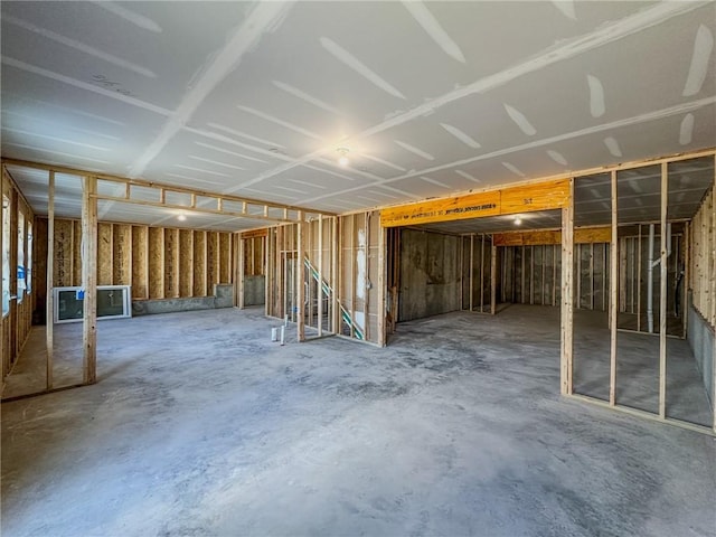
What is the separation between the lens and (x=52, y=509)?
6.60 feet

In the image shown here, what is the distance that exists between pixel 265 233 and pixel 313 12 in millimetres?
9093

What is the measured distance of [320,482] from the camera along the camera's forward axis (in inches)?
89.7

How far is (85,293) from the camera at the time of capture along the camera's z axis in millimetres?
4000

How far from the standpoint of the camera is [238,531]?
185 cm

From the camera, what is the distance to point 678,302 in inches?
364

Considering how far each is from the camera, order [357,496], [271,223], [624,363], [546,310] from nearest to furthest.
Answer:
[357,496]
[624,363]
[271,223]
[546,310]

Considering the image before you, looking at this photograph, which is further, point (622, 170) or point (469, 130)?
point (622, 170)

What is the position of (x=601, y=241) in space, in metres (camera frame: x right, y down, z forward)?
(7.30, -0.82, 9.55)

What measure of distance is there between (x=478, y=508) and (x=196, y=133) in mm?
3696

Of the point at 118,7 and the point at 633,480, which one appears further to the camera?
the point at 633,480

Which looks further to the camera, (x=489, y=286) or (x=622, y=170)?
(x=489, y=286)

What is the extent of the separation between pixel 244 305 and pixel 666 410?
35.9ft

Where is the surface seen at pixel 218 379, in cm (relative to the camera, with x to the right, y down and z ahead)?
(-190, 152, 433)

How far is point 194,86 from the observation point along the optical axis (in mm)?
2125

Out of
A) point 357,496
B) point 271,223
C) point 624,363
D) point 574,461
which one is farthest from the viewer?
point 271,223

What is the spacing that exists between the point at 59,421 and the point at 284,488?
2.62 m

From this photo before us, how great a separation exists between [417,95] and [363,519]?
9.06 feet

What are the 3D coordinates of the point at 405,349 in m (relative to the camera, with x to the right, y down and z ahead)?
(0.90, 1.53, 6.00)

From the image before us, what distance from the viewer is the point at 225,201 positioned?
665 cm

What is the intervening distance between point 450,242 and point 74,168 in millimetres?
9229

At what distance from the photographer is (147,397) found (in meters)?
3.75

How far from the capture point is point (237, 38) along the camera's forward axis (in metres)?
1.67
